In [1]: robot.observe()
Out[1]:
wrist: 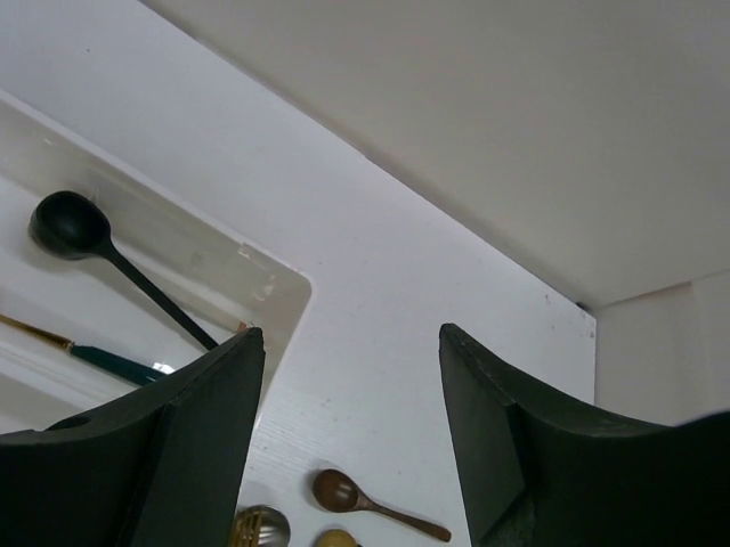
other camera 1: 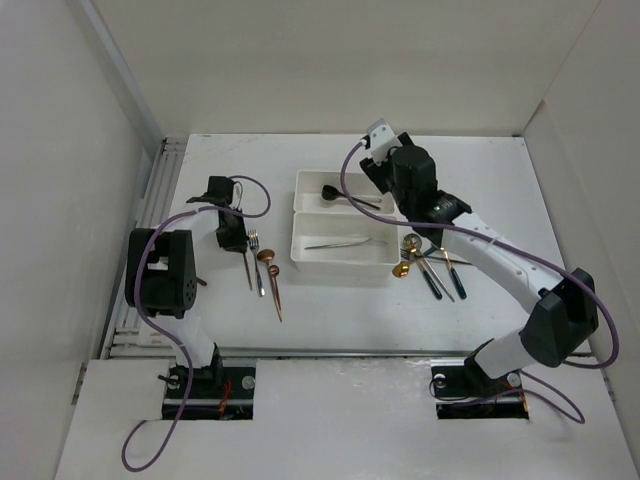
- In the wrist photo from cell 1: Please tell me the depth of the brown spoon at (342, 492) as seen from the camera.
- Around 38.2 cm
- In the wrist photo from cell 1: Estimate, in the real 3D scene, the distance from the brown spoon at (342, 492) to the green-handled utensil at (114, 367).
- Around 21.0 cm
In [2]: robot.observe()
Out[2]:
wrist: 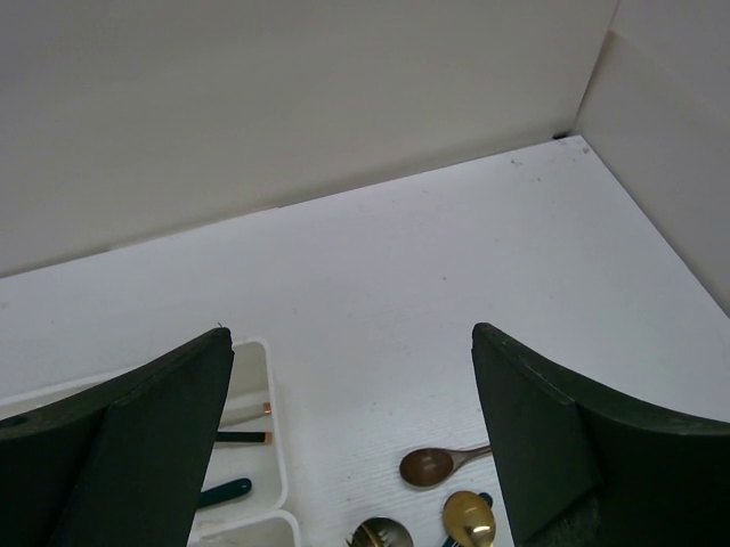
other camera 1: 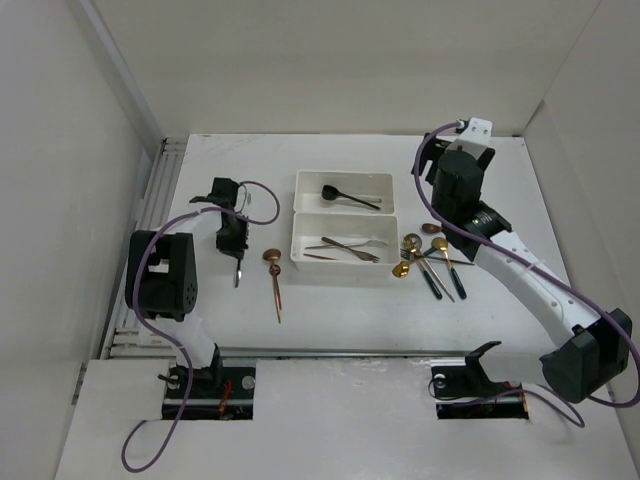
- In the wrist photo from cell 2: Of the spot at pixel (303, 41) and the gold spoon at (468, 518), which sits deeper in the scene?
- The spot at pixel (303, 41)
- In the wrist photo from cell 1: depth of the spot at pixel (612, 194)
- Around 50.2 cm
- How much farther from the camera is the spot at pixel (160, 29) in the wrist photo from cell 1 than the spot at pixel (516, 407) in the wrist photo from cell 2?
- 35.9 cm
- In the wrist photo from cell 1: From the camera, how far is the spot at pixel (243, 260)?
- Around 34.9 cm
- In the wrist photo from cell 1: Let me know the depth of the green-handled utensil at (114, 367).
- Around 33.2 cm
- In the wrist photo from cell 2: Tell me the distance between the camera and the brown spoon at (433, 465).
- Around 39.3 cm
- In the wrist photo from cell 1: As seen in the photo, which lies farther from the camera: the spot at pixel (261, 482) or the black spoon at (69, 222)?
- The spot at pixel (261, 482)
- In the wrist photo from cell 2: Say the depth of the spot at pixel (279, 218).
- Around 59.1 cm
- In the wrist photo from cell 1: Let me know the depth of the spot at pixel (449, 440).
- Around 47.8 cm
